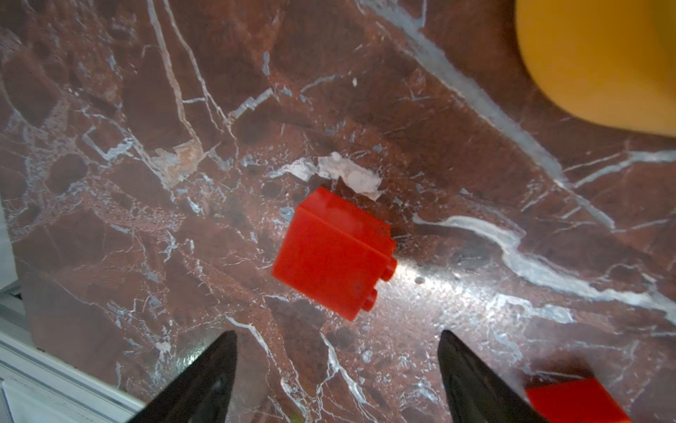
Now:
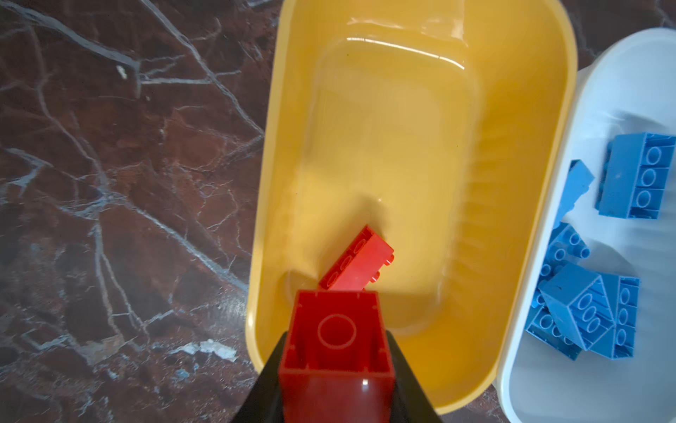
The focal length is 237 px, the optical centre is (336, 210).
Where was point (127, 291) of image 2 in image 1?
[199, 53]
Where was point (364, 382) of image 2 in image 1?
moved
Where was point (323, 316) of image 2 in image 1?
moved
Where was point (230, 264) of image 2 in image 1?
out of view
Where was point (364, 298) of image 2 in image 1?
moved
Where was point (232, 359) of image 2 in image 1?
[374, 194]
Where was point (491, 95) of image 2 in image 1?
out of view
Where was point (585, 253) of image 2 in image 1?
out of view
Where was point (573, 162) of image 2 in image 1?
out of view
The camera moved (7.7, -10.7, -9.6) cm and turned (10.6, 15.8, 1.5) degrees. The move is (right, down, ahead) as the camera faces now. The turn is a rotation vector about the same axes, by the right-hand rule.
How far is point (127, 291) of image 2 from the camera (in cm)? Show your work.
Same point in image 1: (199, 53)
Lens distortion: small, but non-square pixels can throw off triangulation
Depth by eye: about 19.2 cm
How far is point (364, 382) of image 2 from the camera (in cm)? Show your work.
Same point in image 1: it moved, so can't triangulate
Depth by eye: about 6.2 cm
